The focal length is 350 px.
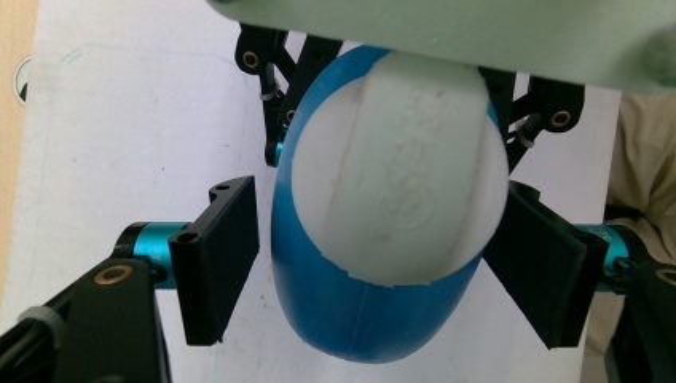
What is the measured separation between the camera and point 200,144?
298mm

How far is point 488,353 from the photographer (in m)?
0.282

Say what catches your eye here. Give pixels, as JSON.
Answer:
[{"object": "bottle", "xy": [359, 319]}]

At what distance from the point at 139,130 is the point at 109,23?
0.326ft

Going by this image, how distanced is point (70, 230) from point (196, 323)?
0.309 metres

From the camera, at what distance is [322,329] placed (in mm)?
91

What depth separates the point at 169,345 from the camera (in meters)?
0.300

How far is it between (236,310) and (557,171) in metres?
0.289

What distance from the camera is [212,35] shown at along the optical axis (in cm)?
29.8

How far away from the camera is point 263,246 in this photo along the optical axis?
295mm

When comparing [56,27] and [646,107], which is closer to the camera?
[56,27]

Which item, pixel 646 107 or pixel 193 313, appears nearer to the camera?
pixel 193 313

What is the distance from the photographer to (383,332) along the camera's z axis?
0.088 metres

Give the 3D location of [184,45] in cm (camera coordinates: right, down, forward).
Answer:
(-13.4, -12.7, 30.0)

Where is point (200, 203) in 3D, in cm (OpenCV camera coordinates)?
(-11.9, 1.0, 29.8)

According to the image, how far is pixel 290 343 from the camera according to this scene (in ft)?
0.961

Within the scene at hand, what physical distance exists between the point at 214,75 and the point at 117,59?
90 millimetres

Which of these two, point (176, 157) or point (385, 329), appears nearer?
point (385, 329)
